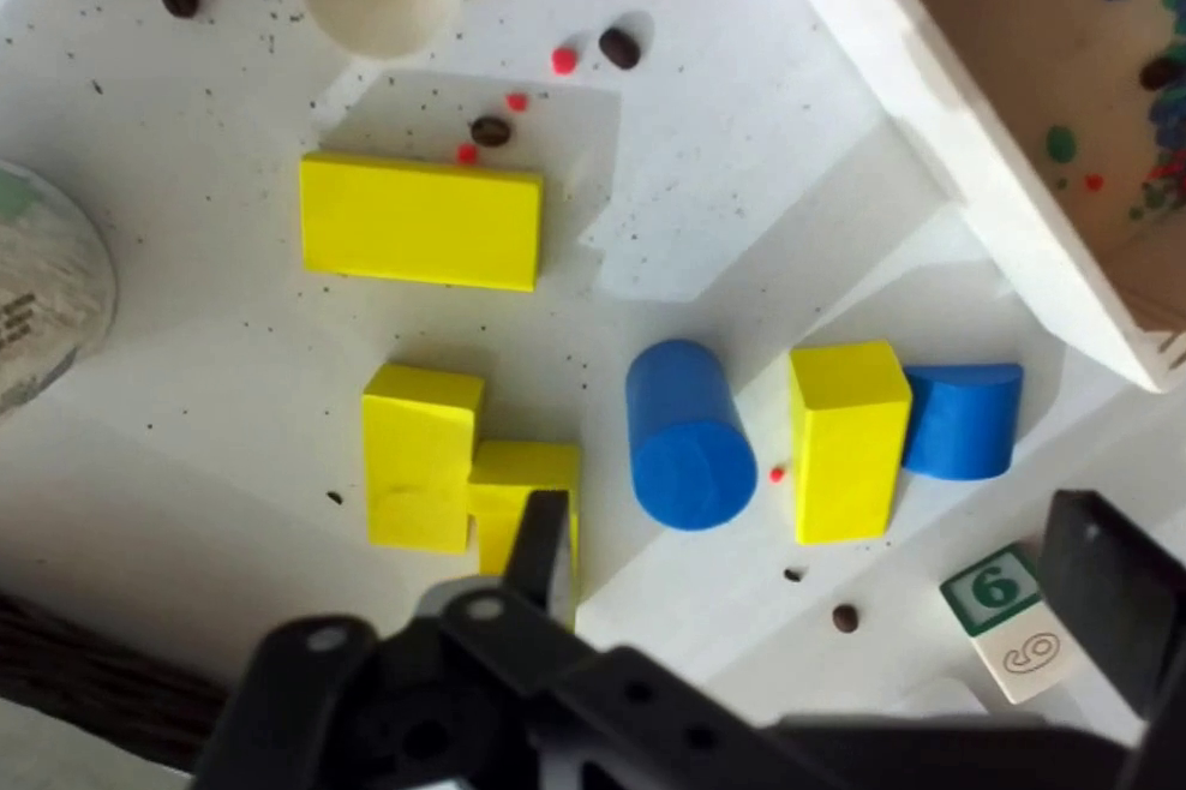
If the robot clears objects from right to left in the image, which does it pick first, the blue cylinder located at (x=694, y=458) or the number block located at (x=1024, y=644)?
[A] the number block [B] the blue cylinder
A
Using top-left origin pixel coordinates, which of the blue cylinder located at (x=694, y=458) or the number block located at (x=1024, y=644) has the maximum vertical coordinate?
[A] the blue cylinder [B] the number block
B
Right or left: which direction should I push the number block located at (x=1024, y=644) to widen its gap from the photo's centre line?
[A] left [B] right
B
